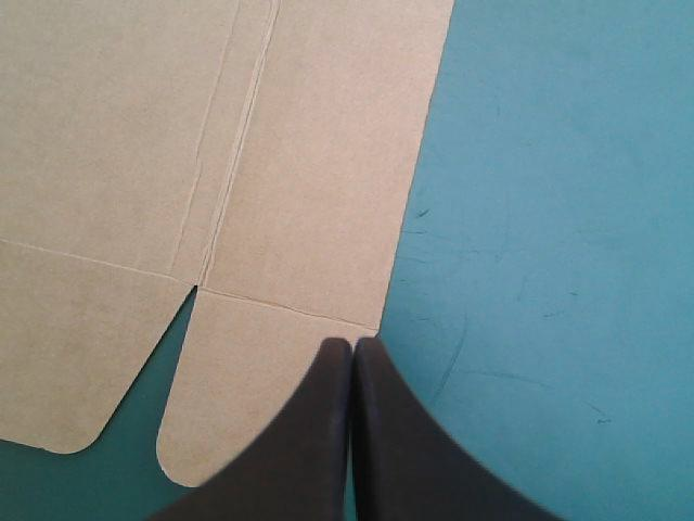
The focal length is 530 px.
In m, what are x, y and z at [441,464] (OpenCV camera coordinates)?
(0.013, 0.031, 0.073)

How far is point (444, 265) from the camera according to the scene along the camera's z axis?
280 millimetres

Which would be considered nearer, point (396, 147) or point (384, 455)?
point (384, 455)

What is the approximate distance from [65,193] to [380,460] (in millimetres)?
272

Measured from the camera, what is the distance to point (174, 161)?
292mm

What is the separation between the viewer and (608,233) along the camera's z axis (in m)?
0.282

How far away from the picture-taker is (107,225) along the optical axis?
287mm

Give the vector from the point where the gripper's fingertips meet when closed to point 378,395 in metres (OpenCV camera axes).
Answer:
(0.004, -0.005, -0.031)

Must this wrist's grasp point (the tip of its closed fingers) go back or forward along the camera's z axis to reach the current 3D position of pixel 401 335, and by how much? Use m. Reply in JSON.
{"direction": "forward", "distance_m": 0.152}

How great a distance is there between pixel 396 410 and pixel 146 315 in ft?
0.727

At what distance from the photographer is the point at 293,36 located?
0.303m

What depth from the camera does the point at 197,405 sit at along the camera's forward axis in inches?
10.63

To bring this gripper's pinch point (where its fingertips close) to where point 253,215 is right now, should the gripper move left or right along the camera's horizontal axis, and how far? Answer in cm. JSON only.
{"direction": "left", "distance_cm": 5.1}

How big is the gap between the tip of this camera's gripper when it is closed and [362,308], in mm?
154

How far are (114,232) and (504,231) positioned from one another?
207mm

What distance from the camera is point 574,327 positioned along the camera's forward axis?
0.900 ft

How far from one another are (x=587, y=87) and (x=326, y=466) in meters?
0.283

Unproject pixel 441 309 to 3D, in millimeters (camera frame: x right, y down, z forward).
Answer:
(50, 38, 277)

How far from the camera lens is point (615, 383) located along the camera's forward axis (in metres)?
0.269

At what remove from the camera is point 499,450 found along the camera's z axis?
26.5cm

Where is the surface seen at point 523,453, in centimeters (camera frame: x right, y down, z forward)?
(8.7, 10.7, 26.5)

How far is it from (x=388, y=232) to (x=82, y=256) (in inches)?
6.37

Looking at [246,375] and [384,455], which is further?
[246,375]

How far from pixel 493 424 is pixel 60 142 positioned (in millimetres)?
273
